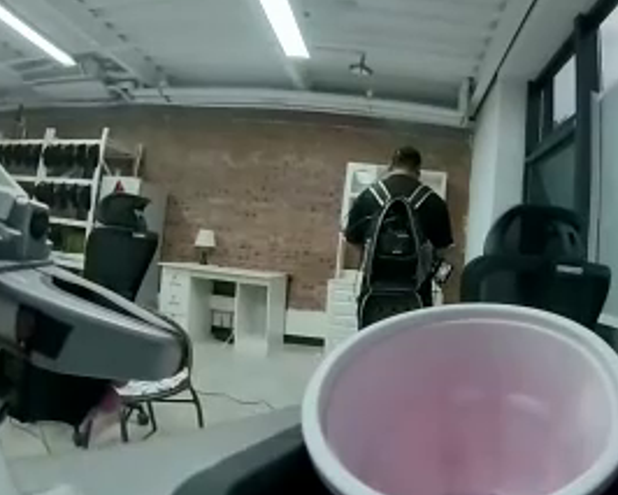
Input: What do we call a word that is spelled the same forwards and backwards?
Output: A word spelled the same forwards and backwards is called a palindrome.
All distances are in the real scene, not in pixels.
Input: distance between the point at (386, 1) and the point at (577, 163)? Roughly is fine. Tell me briefly.
Output: Straight line: 6 feet.
Input: Of the cup at (470, 456) and the point at (577, 163), which has the smaller depth? Answer in a sentence.
Output: The cup at (470, 456) is closer to the camera.
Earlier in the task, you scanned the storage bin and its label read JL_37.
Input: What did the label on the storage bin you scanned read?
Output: The label on the storage bin read JL_37.
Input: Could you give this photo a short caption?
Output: Person with a backpack in a workspace
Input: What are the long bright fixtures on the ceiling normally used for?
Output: Lighting the room
Input: How far does the camera sit from the point at (293, 17)? Roughly is fine. Tell me briefly.
Output: About 7 feet from the camera.
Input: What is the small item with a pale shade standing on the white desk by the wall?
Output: A table lamp
Input: Please give distance of the cup at (470, 456) from the point at (293, 275). Roughly is fine. Tell me briefly.
Output: Estimated: 12 feet.
